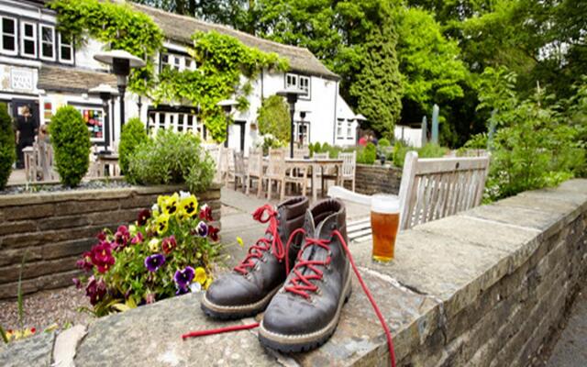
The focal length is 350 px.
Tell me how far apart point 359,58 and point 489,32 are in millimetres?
8497

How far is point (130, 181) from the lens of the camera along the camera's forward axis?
137 inches

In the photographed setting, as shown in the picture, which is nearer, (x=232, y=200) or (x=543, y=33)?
(x=232, y=200)

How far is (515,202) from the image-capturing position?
2766 mm

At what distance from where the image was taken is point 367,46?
2319 centimetres

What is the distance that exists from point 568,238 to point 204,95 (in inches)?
543

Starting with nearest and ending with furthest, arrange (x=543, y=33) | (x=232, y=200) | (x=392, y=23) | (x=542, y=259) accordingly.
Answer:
(x=542, y=259)
(x=232, y=200)
(x=543, y=33)
(x=392, y=23)

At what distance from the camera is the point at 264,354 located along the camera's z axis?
78 cm

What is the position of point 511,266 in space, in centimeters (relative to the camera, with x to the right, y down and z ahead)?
(95, 36, 153)

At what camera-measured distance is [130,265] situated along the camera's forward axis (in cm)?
190

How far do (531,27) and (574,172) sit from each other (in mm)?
8018

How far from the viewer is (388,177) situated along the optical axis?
788 cm

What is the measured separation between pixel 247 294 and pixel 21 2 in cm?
1422

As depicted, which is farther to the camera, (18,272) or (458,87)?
(458,87)

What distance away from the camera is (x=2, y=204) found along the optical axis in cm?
255

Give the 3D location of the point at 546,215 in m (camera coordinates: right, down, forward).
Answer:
(1.67, 0.21, 2.31)

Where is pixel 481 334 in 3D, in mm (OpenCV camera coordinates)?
(760, 612, 1416)

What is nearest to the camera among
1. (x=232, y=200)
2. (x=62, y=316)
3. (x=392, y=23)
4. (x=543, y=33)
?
(x=62, y=316)

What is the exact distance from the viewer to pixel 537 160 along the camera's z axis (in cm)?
321

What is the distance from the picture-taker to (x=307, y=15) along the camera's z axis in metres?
23.0

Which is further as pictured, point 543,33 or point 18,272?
point 543,33

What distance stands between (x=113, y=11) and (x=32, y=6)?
2.29 metres

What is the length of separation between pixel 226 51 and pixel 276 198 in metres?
9.94
